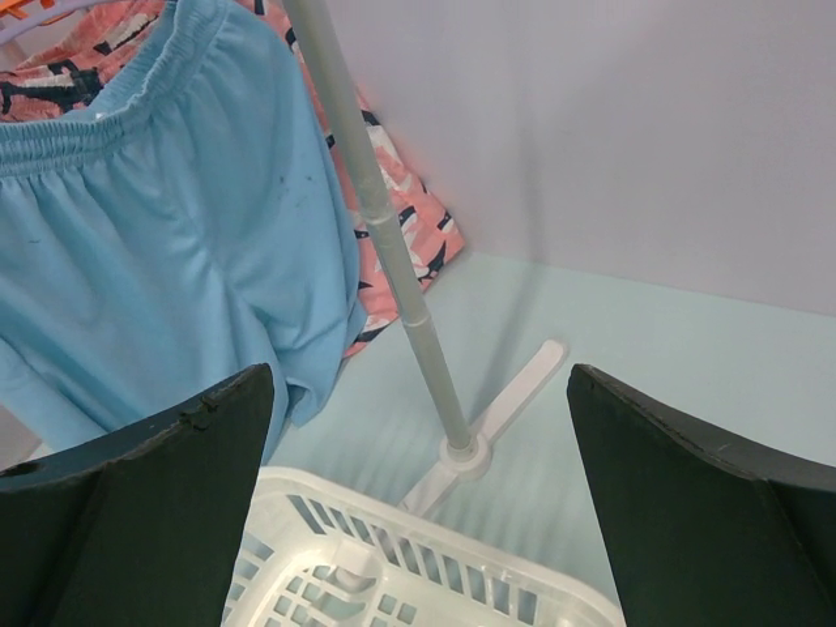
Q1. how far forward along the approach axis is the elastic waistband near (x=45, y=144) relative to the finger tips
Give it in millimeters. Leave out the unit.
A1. 263

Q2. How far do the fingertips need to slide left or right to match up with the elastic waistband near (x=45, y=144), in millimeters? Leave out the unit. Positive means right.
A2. -287

